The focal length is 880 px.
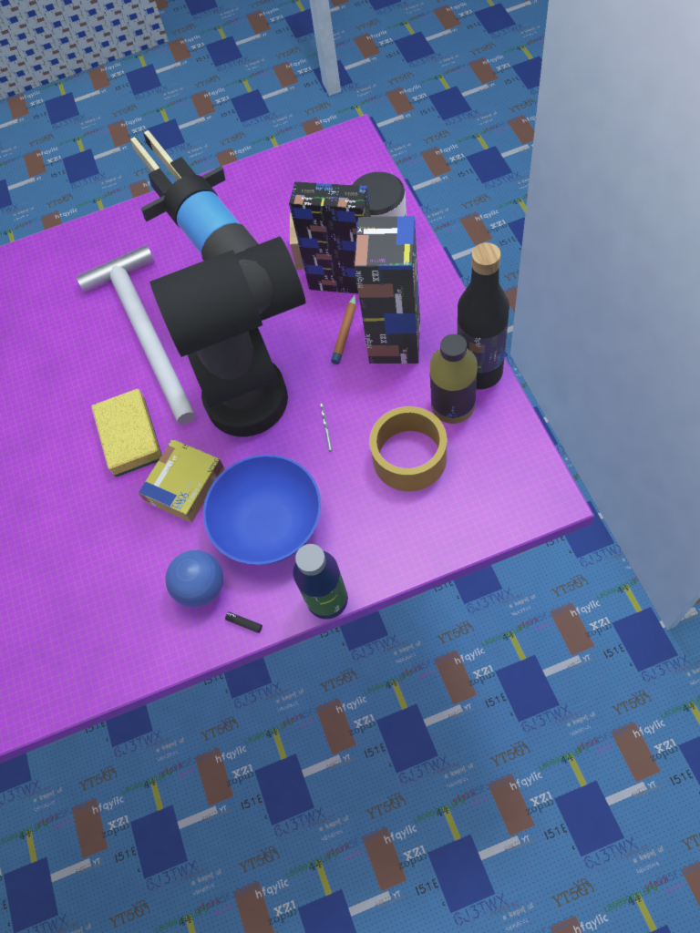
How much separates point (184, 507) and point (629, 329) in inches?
33.17

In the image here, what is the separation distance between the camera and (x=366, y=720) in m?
1.838

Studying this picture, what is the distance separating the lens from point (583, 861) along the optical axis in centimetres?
168.0

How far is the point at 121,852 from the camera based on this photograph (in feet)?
5.821

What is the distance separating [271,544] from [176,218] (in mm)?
407

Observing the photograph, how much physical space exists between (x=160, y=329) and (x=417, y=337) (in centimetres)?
36.6

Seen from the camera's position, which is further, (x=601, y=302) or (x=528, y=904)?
(x=528, y=904)

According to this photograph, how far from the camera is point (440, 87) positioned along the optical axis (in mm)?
2627

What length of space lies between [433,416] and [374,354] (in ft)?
0.446

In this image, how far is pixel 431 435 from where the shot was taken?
1099mm

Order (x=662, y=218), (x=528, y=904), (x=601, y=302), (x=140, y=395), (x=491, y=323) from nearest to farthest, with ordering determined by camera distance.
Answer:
(x=491, y=323) < (x=140, y=395) < (x=662, y=218) < (x=601, y=302) < (x=528, y=904)

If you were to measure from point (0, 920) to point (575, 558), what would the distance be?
4.593ft

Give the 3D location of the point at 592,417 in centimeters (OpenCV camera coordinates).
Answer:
(50.1, -10.1, 180.7)

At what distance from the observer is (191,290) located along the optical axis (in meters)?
0.859

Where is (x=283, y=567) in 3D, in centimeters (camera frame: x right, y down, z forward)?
(-7.9, 12.1, 105.1)

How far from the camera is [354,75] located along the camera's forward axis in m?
2.689

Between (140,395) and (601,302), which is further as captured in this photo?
(601,302)

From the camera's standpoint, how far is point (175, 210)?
1.039 meters

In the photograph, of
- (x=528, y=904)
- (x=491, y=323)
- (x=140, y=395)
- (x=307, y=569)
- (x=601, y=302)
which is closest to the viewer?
(x=307, y=569)

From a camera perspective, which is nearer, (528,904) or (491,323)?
(491,323)

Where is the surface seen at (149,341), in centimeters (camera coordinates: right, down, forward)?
(-27.1, -17.0, 118.6)

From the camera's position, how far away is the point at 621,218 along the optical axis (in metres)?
1.365

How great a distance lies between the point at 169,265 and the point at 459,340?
49.6 cm
